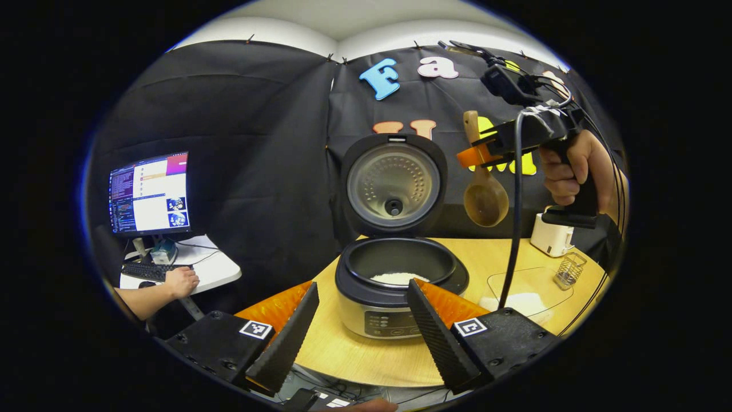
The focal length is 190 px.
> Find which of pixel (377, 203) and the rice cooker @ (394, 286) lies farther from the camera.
Pixel (377, 203)
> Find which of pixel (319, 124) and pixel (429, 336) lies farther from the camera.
Pixel (319, 124)
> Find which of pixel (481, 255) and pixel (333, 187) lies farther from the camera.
Pixel (333, 187)
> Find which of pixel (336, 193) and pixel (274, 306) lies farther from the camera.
Pixel (336, 193)
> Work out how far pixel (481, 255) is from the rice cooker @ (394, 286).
0.493 meters
